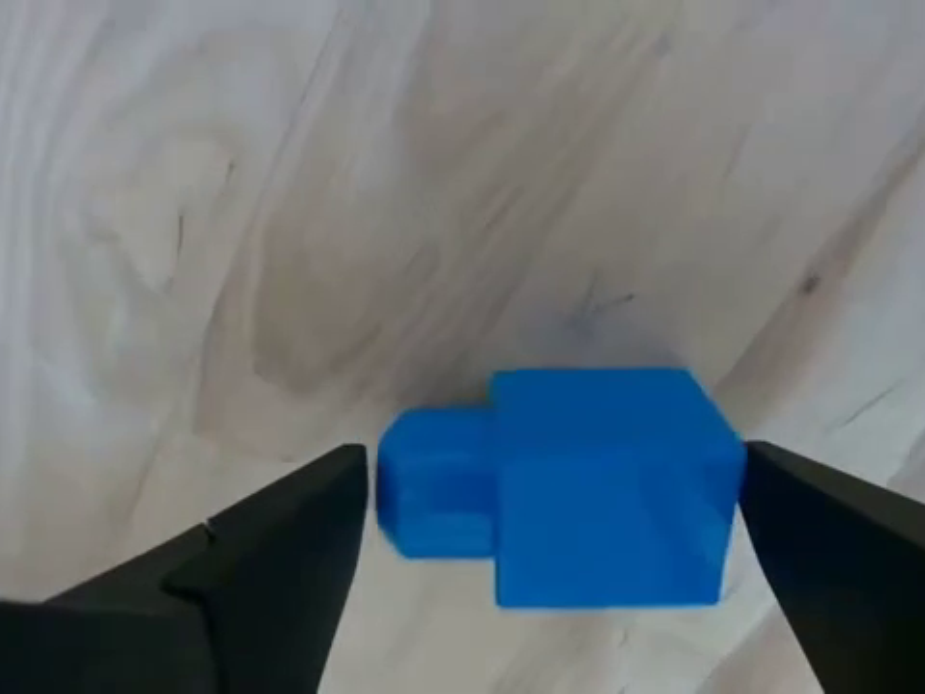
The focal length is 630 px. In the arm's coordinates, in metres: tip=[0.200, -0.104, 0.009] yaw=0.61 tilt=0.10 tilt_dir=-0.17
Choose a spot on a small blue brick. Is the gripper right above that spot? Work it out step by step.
Small blue brick: pixel (573, 480)
Going straight down, the gripper lands at: (548, 462)
Gap right in the image ≈ 0.002 m
Gap up in the image ≈ 0.005 m, after correcting for the viewing angle (in raw pixels, the point is below the landing spot)
Image right, in the arm's axes = (cos(yaw), sin(yaw)) = (cos(0.61), sin(0.61)) = (0.820, 0.573)
Image up, in the arm's axes = (-sin(yaw), cos(yaw)) = (-0.573, 0.820)
Move = gap right · image right + gap up · image up = 0.002 · (0.820, 0.573) + 0.005 · (-0.573, 0.820) = (-0.001, 0.005) m
Target = tip + move = (0.200, -0.104) + (-0.001, 0.005) = (0.199, -0.099) m
Length of the move = √((-0.001)² + 0.005²) = 0.005 m
Lined up (within 0.02 m)? 0.005 < 0.02, so yes
